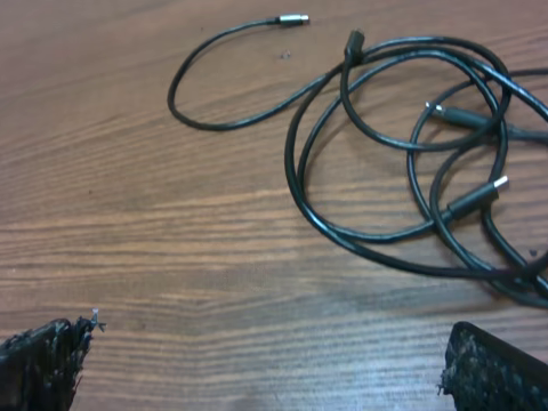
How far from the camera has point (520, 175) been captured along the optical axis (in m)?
0.197

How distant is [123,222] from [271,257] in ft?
0.375

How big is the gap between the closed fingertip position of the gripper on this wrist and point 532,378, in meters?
0.056

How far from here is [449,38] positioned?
0.797 feet

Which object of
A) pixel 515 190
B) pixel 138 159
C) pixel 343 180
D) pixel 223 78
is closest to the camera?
pixel 515 190

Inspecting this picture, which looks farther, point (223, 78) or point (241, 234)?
point (223, 78)

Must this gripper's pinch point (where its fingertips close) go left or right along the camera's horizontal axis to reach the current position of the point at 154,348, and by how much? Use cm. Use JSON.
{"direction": "left", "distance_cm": 6.0}

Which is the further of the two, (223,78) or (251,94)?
(223,78)

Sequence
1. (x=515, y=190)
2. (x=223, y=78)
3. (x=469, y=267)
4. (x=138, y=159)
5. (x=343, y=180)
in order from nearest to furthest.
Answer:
(x=469, y=267) < (x=515, y=190) < (x=343, y=180) < (x=138, y=159) < (x=223, y=78)

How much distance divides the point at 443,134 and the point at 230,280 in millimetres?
155

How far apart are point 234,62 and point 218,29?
3.33 inches

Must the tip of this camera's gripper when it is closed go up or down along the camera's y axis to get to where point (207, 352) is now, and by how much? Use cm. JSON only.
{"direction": "down", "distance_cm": 3.7}

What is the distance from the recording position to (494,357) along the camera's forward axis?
0.254 feet

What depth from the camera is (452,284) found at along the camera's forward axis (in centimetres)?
17.0

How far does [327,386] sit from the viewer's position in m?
0.158

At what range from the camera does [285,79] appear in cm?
31.1

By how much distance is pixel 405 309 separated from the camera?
169mm

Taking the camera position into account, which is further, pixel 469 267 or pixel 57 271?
pixel 57 271

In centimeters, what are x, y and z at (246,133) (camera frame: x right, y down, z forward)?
(-2.1, -5.5, 27.9)

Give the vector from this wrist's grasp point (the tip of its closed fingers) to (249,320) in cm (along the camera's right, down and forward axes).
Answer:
(-1.1, 2.3, 9.1)

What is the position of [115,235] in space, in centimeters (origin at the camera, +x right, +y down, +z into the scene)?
(-10.6, 2.0, 24.7)

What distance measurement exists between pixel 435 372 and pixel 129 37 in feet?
1.602

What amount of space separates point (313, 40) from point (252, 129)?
123 millimetres

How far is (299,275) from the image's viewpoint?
0.634 feet

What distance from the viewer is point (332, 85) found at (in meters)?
0.289

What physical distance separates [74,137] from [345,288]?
0.293 meters

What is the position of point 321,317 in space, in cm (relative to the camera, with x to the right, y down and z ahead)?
(2.3, 5.3, 17.7)
